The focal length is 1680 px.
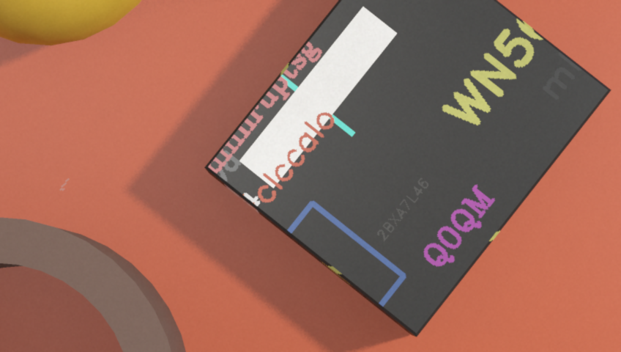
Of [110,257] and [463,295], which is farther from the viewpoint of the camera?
[463,295]

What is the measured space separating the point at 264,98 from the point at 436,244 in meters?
0.06

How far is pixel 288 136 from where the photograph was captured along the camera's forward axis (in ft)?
1.57

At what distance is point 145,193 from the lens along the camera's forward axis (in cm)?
50.5

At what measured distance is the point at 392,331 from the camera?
1.645ft

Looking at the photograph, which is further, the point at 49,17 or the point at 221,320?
the point at 221,320

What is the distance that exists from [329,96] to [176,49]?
0.185 feet

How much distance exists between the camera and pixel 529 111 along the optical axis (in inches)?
18.85

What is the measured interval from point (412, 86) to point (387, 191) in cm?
3.1

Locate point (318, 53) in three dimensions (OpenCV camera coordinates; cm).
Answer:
(0.2, -3.5, 48.0)

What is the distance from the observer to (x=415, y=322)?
47.5cm

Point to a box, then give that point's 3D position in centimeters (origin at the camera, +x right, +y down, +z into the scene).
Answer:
(407,142), at (2.8, -1.0, 47.8)

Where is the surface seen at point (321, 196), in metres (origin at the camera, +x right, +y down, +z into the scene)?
(0.003, 0.006, 0.477)

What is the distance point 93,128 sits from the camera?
506mm

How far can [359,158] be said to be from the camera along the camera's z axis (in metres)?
0.48

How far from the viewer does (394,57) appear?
48.0 centimetres

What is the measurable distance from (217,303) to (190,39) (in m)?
0.08

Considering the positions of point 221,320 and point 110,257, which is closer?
point 110,257
